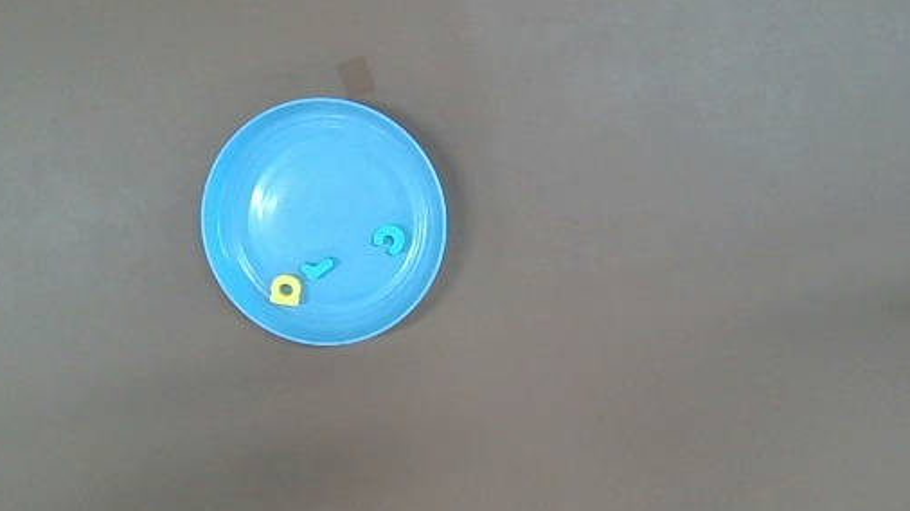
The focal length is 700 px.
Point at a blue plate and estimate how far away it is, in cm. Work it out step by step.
Position in the image: (321, 180)
Edge pixels: (324, 99), (324, 344)
Size in pixels = 344 − 99 = 245 px
True size ≈ 19.6 cm
Distance from the camera = focal length × true size / size in pixels = 700 × 19.6 / 245 = 56.0 cm
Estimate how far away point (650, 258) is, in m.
0.572
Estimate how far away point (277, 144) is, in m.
0.563
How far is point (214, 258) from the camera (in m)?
0.563
